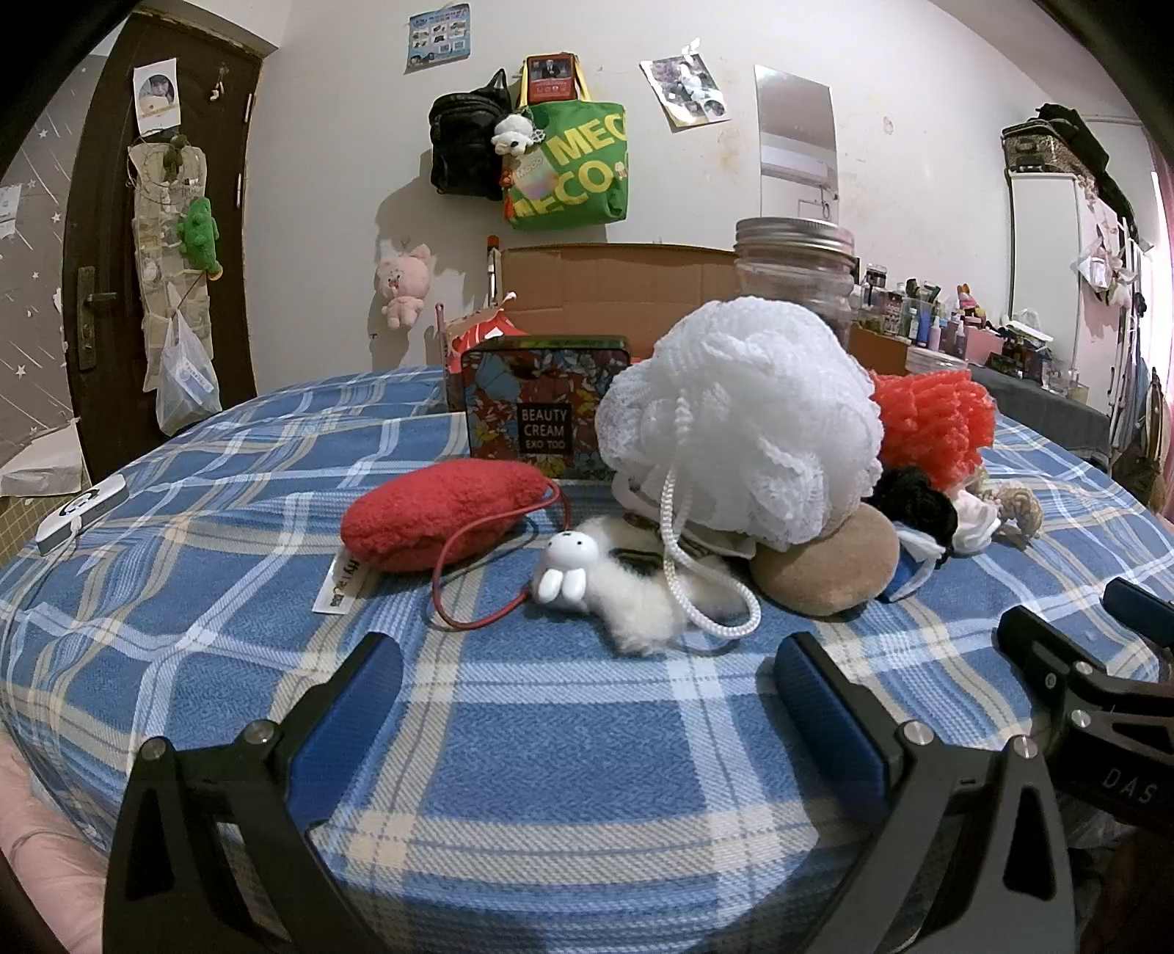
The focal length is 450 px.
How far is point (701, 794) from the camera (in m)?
0.07
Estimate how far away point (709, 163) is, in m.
1.03
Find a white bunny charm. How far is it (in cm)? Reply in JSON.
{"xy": [566, 572], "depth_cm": 12.4}
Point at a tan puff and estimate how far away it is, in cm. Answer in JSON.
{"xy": [828, 558], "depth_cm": 12.7}
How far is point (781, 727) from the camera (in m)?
0.09
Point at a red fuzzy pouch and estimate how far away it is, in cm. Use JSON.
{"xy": [440, 514], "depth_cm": 12.7}
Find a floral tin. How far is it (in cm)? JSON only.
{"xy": [543, 404], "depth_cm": 17.7}
